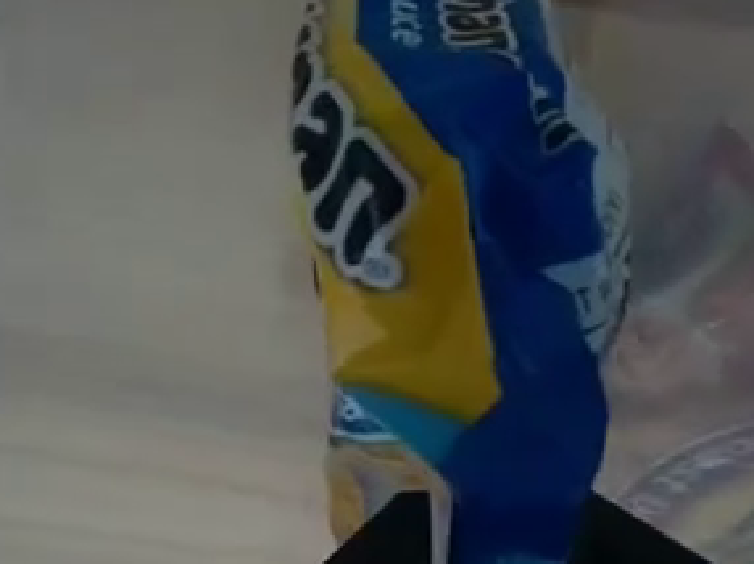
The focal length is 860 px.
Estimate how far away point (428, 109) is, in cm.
10.1
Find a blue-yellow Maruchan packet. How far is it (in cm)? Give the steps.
Location: (460, 154)
Edge pixels: (336, 388), (598, 359)
Apparent span = sqrt((598 - 336)**2 + (388 - 359)**2) = 264 px
Actual span ~ 3.1 cm
Depth = focal length * actual span / apparent span = 860 * 3.1 / 264 = 10.1 cm
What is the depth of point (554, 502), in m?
0.095
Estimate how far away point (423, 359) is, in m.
0.098
